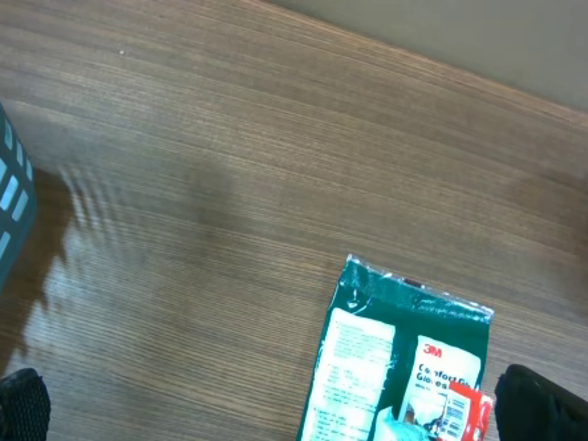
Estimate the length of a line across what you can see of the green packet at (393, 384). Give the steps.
Real span: about 10.4 cm
Opposite edges: (316, 365), (445, 397)
Span in the image = sqrt((445 - 316)^2 + (397 - 365)^2) = 133 px
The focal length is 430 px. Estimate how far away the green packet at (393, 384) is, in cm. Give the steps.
Distance = focal length * real span / span in the image = 430 * 10.4 / 133 = 33.6 cm
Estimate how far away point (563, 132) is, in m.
0.442
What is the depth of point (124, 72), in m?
0.392
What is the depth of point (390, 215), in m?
0.387
